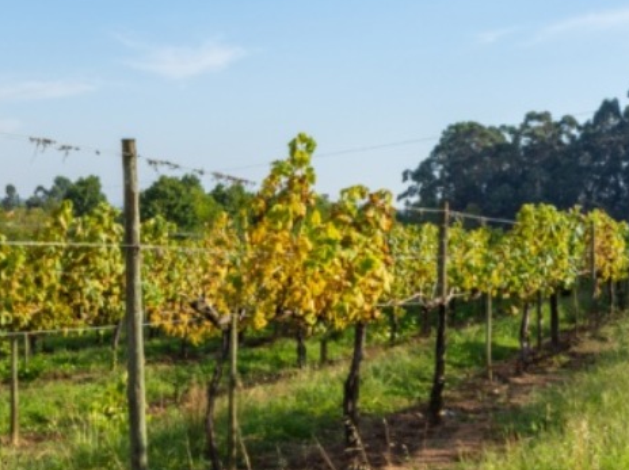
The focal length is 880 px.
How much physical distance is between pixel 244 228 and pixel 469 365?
32.3 feet

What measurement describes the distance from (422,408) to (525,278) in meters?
5.80

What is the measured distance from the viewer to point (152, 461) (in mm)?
9851

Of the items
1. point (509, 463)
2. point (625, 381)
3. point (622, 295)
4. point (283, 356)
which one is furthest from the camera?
point (622, 295)

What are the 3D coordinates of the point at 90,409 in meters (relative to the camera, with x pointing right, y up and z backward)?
(-3.43, -2.67, -13.41)

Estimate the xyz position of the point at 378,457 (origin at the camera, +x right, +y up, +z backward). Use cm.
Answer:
(80, -275, -1091)

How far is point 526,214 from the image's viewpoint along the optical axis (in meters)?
19.6

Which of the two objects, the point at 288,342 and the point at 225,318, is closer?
the point at 225,318

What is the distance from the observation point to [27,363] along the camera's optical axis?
17.7 meters

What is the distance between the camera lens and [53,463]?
30.1ft

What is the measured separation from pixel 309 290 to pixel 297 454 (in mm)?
2582

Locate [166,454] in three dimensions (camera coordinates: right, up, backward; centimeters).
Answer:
(-170, -251, -1005)

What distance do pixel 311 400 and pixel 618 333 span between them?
1075 centimetres

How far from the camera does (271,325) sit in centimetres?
2437

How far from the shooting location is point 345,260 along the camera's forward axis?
34.4 ft

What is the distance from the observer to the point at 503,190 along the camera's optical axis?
262ft

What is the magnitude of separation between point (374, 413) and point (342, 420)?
1.18 metres

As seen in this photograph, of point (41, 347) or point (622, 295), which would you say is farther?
point (622, 295)

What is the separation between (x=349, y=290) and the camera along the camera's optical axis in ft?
34.1

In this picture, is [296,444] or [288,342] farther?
[288,342]

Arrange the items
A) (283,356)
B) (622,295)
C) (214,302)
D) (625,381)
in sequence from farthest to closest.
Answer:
1. (622,295)
2. (283,356)
3. (625,381)
4. (214,302)

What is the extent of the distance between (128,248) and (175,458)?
3768 millimetres

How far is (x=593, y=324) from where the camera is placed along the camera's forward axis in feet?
85.8
